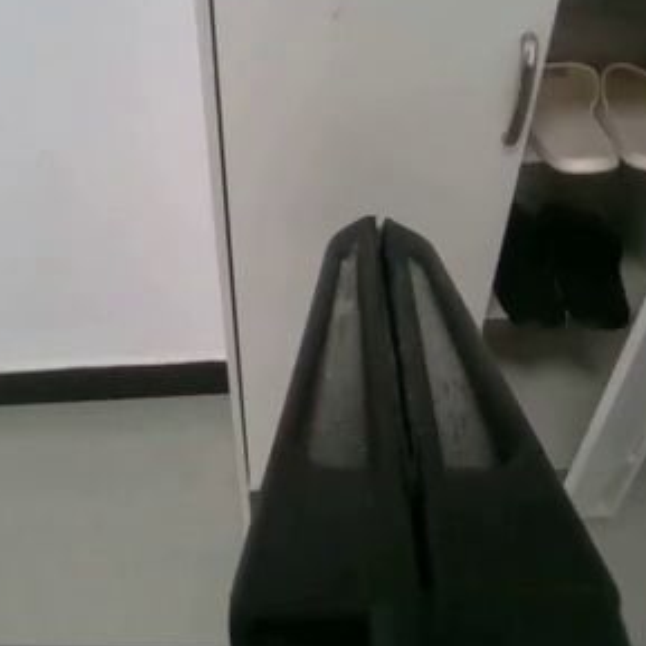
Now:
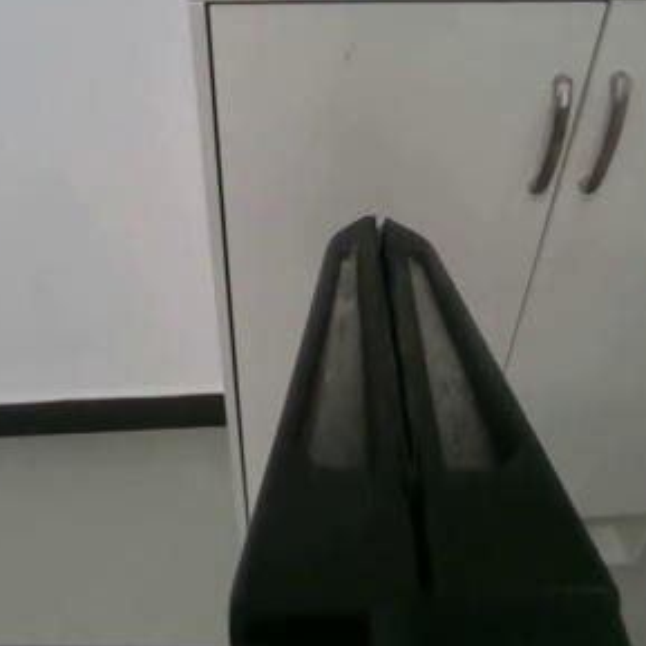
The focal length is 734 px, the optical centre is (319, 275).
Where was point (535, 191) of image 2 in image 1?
[507, 142]
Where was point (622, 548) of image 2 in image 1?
[602, 501]
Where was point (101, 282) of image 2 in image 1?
[107, 251]
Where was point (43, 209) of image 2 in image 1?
[53, 179]
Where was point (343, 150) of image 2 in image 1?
[333, 105]
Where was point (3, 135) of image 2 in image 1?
[15, 108]
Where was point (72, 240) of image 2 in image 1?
[80, 209]
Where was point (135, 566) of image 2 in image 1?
[141, 522]
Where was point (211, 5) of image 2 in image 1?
out of view
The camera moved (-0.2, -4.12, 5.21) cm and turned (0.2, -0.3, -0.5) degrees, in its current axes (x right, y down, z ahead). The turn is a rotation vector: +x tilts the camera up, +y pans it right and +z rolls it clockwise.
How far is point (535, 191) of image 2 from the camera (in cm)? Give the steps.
In image 1: (507, 142)
Lens distortion: small
With the camera's turn undone = (507, 142) rotated by (-0.2, 0.3, 0.5) degrees = (512, 146)
Shift in y = 146 - 191 = -45 px
Pixels from centre = 146 - 275 = -129 px
Depth = (focal length × move down - pixels from centre × move ahead) / shift = (734 × (-4.12) - (-129) × 5.21) / (-45) = (-3024.08 - (-672.09)) / (-45) = -2351.99 / (-45) = 52.3 cm
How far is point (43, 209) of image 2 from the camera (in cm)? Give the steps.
In image 1: (53, 179)
Lens distortion: small
With the camera's turn undone = (53, 179) rotated by (-0.2, 0.3, 0.5) degrees = (58, 179)
Shift in y = 179 - 209 = -30 px
Pixels from centre = 179 - 275 = -96 px
Depth = (focal length × move down - pixels from centre × move ahead) / shift = (734 × (-4.12) - (-96) × 5.21) / (-30) = (-3024.08 - (-500.16)) / (-30) = -2523.92 / (-30) = 84.1 cm
